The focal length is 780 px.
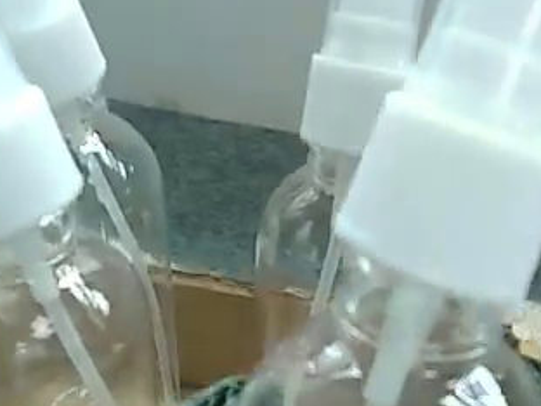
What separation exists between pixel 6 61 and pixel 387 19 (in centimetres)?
6.5

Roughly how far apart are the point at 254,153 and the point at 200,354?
153 mm

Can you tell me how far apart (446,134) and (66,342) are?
3.38 inches

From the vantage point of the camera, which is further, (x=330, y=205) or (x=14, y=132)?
(x=330, y=205)

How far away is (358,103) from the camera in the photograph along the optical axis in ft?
0.495

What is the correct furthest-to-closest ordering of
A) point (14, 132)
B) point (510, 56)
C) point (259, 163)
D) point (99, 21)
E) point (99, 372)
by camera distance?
point (99, 21)
point (259, 163)
point (99, 372)
point (14, 132)
point (510, 56)

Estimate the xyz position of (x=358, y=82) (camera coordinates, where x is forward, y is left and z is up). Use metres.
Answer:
(0.150, -0.017, 0.023)

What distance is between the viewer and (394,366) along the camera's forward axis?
96 millimetres

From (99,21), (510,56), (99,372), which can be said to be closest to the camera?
(510,56)

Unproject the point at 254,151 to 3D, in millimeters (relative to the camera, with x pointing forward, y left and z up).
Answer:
(380, 8, 24)

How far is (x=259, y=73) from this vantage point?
0.388 metres

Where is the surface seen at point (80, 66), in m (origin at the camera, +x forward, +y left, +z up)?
(0.170, 0.038, 0.028)

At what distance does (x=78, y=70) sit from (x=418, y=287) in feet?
0.333

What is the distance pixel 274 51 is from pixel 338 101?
9.22 inches

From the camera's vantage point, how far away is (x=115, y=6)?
39.7cm

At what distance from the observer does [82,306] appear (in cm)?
14.6

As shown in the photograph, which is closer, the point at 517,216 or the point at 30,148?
the point at 517,216

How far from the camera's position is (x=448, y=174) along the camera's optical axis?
0.090 m

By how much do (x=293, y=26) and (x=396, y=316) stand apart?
0.292 meters

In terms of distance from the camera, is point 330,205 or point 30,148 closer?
point 30,148

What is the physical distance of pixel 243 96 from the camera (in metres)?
0.397

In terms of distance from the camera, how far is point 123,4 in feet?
1.295

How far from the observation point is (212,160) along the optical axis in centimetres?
37.2
